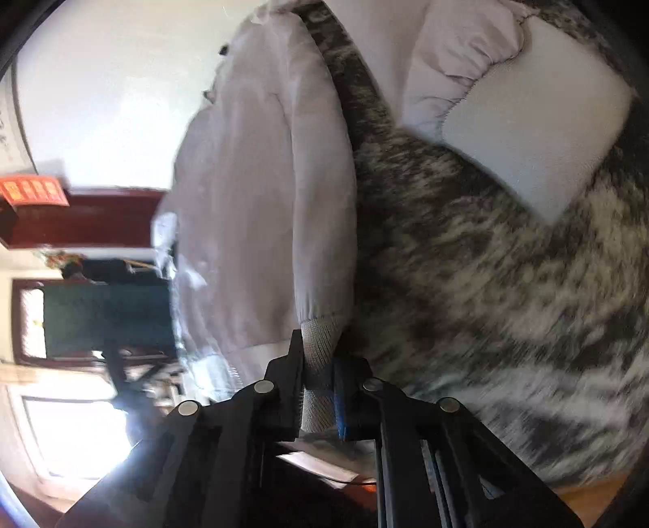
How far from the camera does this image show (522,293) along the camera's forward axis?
0.217ft

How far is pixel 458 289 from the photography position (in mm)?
86

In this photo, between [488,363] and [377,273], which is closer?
[488,363]

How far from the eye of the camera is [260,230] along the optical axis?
0.555ft

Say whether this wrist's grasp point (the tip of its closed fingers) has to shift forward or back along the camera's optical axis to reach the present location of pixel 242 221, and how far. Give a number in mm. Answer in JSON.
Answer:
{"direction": "forward", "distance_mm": 54}

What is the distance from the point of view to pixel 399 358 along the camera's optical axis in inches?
4.16

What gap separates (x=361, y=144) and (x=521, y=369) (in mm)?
130

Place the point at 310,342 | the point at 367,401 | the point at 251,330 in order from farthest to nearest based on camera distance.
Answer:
the point at 251,330 → the point at 310,342 → the point at 367,401

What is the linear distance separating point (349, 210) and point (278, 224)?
7.3cm

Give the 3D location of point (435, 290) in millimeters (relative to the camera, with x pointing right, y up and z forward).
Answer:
(47, -6, 94)

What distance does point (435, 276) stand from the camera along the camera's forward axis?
9.4cm

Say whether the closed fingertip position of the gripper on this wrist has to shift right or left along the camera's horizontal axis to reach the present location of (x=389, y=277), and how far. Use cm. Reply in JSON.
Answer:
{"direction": "right", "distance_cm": 3.0}

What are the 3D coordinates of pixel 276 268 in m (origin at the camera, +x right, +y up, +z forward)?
(-0.028, 0.004, 0.158)

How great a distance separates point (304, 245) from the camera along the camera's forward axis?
0.097 m

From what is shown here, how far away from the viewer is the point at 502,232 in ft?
0.233

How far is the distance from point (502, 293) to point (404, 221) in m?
0.052

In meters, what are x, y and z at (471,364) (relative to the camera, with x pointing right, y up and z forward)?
(0.059, -0.035, 0.080)

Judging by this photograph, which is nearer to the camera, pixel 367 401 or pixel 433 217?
pixel 367 401

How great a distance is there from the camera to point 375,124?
11.4cm

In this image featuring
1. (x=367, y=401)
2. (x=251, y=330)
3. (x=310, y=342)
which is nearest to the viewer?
(x=367, y=401)

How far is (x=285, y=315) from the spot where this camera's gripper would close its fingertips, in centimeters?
3.4

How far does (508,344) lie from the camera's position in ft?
0.229

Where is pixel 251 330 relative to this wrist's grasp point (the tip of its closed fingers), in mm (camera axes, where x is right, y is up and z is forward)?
(-51, -3, 41)

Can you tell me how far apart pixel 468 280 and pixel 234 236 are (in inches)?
6.59

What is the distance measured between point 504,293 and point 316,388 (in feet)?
0.261

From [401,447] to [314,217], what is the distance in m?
0.084
